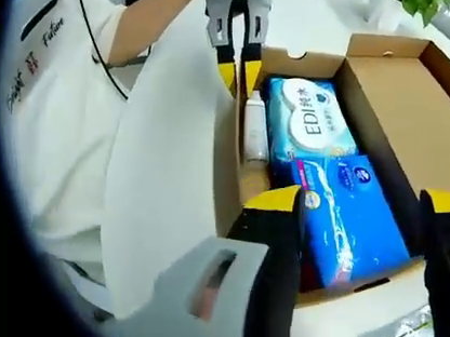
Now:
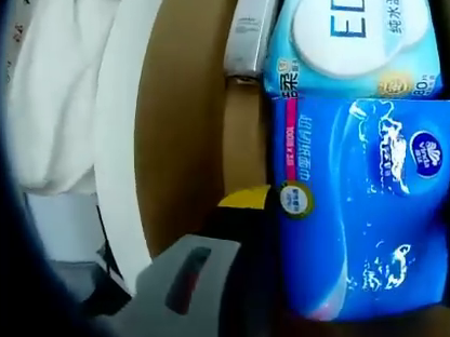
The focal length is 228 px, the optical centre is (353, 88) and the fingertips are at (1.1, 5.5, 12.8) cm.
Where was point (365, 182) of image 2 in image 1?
[340, 188]
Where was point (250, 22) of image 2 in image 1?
[257, 132]
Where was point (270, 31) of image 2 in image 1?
[269, 136]
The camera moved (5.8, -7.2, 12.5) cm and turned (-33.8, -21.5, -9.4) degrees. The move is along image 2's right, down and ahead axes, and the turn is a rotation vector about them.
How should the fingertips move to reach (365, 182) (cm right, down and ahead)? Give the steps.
Same point in image 1: (340, 188)
Lens distortion: small
With the camera's turn undone = (340, 188) rotated by (33.8, 21.5, 9.4) degrees = (423, 51)
Parallax in y = 51 - 182 = -131 px
Pixels from centre = 51 - 88 = -37 px
Depth = (focal length × move down - pixels from centre × move ahead) / parallax = (228 × (-7.2) - (-37) × 12.5) / (-131) = (-1641.6 - (-462.5)) / (-131) = -1179.1 / (-131) = 9.0 cm
Right of the camera ≈ 0.5 cm
Down from the camera ≈ 3.9 cm
From the fingertips = (right, down, depth) - fingertips = (0.5, 3.9, 9.0) - (1.1, 5.5, 12.8) = (-0.6, -1.6, -3.8) cm
Between the fingers? maybe
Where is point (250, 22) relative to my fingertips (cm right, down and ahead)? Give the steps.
Same point in image 1: (257, 132)
Lens distortion: large, but it mostly cancels out here
With the camera's turn undone = (257, 132) rotated by (33.8, 21.5, 9.4) degrees = (352, -17)
Parallax in x = 352 - 250 = 102 px
Pixels from centre = 352 - 353 = -1 px
Depth = (focal length × move right - pixels from centre × move ahead) / parallax = (228 × 5.8 - (-1) × 12.5) / 102 = (1322.4 - (-12.5)) / 102 = 1334.9 / 102 = 13.1 cm
Right of the camera ≈ -6.7 cm
Down from the camera ≈ -4.2 cm
From the fingertips = (right, down, depth) - fingertips = (-6.7, -4.2, 13.1) - (1.1, 5.5, 12.8) = (-7.8, -9.7, 0.3) cm
Between the fingers? no
